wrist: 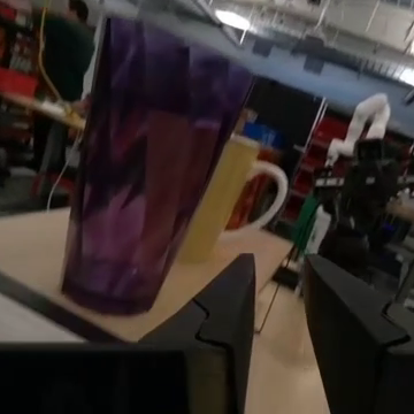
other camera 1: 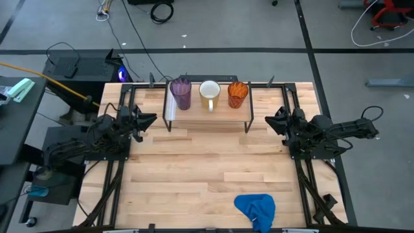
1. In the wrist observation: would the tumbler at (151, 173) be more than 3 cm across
yep
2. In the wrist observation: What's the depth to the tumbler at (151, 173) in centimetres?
Relative to the camera, the tumbler at (151, 173) sits at a depth of 20.4 cm.
